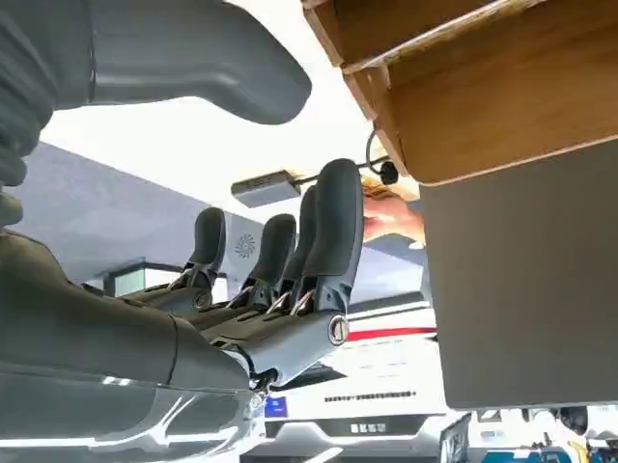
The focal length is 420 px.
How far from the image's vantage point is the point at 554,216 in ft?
0.910

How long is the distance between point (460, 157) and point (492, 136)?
1.4cm

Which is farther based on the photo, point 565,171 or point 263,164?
point 263,164

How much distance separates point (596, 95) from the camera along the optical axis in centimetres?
15.1

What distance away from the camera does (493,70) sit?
6.76 inches

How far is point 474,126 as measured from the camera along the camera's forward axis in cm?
17.0

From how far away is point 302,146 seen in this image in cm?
42.2

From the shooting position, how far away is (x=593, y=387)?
8.81 inches

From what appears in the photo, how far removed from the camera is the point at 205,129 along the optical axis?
1.222ft

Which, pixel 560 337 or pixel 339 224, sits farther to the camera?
pixel 560 337

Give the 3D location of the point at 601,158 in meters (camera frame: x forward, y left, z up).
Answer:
(0.279, -0.196, 0.049)

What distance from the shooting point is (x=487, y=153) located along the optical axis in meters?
0.164

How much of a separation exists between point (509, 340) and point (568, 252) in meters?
0.068

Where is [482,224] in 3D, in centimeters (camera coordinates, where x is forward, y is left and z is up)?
(30.1, -12.5, 0.5)

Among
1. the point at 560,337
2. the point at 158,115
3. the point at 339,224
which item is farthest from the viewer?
the point at 158,115

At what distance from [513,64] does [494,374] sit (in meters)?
0.178

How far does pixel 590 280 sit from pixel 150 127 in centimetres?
34.6

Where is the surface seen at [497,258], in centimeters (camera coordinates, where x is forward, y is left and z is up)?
(28.4, -12.9, -1.8)

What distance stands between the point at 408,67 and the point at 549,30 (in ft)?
0.186

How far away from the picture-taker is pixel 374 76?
6.84 inches

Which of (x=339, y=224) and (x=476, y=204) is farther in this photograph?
(x=476, y=204)

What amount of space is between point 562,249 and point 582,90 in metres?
0.141

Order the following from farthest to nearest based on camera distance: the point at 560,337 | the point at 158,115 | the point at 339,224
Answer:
the point at 158,115, the point at 560,337, the point at 339,224
